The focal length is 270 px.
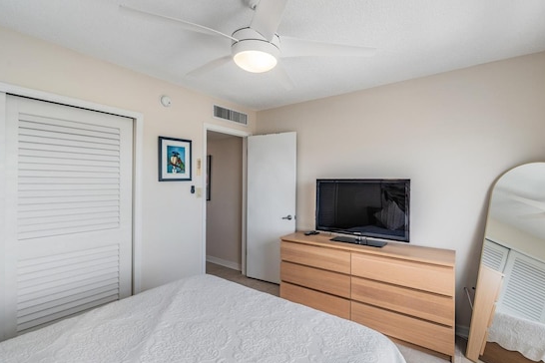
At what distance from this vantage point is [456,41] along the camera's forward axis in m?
1.95

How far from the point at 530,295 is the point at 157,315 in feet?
8.41

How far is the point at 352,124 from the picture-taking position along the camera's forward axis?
3.05m

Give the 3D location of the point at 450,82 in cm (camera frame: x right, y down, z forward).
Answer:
(166, -92, 245)

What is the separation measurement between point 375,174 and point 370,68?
1.08 metres

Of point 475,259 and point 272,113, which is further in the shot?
point 272,113

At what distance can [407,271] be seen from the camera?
7.20ft

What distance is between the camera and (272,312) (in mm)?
1545

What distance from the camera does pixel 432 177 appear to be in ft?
8.33

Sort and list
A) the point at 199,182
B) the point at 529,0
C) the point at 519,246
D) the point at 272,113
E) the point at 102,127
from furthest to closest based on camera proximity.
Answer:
the point at 272,113 > the point at 199,182 > the point at 102,127 > the point at 519,246 > the point at 529,0

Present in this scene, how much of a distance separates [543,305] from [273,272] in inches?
101

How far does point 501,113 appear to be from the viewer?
87.9 inches

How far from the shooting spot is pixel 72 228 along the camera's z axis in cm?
223

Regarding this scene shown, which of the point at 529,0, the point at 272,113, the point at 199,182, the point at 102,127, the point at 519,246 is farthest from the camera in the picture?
the point at 272,113

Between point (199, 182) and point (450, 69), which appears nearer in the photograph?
point (450, 69)

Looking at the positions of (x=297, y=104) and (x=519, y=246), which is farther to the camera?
(x=297, y=104)

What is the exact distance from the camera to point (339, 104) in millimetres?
3144

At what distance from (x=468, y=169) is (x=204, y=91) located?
2.81 metres

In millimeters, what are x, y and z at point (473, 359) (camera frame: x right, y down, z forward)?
(1575, 1393, 2069)

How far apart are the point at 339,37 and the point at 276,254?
2622mm

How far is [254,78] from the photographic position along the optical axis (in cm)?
270

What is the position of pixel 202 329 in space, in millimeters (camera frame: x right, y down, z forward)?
(-359, 759, 1376)

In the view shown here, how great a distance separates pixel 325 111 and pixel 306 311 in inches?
94.0
